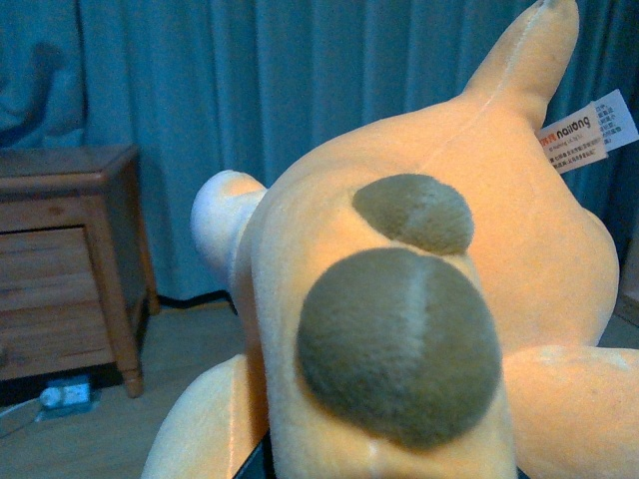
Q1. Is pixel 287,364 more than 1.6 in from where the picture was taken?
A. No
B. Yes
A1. B

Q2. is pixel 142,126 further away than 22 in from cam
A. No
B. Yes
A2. B

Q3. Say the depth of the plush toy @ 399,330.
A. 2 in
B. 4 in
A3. A

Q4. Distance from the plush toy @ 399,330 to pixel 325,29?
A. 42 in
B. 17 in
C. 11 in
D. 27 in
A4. A

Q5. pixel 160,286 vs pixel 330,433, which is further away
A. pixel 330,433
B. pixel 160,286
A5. B

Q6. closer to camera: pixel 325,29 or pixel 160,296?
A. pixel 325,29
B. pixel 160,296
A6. A

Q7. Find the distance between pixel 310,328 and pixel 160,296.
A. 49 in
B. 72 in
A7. A

